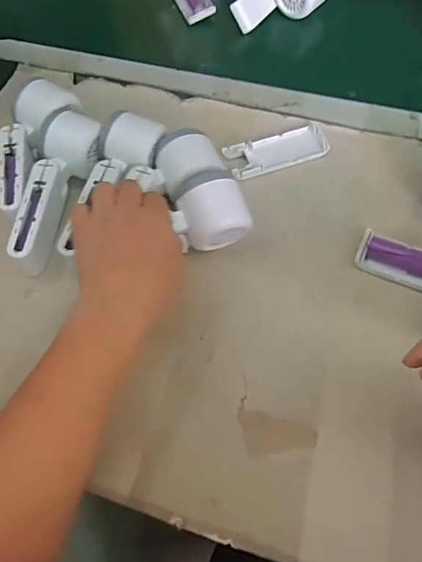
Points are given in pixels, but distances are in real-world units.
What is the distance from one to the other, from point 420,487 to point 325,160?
0.304 meters

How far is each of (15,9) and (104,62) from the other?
0.691m

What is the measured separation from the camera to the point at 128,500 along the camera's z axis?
13.62 inches

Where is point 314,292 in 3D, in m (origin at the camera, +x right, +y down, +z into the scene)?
(0.091, 0.009, 0.424)

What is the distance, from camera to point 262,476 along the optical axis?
35.4 cm

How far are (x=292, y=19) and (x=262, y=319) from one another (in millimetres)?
422

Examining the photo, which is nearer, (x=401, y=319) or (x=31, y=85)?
(x=401, y=319)

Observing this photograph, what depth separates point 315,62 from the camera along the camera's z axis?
2.090ft

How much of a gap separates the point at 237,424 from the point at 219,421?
0.044 feet

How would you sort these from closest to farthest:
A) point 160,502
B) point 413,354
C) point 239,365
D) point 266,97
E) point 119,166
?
point 413,354 → point 160,502 → point 239,365 → point 119,166 → point 266,97

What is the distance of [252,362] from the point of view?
15.37 inches

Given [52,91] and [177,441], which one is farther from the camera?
[52,91]

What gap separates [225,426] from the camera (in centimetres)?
37.0

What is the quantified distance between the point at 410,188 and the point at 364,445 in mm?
257

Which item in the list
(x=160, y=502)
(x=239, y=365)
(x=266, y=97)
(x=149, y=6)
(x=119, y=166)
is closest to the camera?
(x=160, y=502)

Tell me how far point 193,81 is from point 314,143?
16.4cm

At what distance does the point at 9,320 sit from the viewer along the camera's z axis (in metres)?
0.409

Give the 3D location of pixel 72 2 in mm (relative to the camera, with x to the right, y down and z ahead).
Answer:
(-315, -635, 1046)

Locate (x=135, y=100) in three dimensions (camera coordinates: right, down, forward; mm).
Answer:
(-84, -201, 519)

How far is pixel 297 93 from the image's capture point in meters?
0.533

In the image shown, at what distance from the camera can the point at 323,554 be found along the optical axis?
0.332m

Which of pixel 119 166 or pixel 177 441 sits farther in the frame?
pixel 119 166

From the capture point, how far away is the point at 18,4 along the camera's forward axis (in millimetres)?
1041
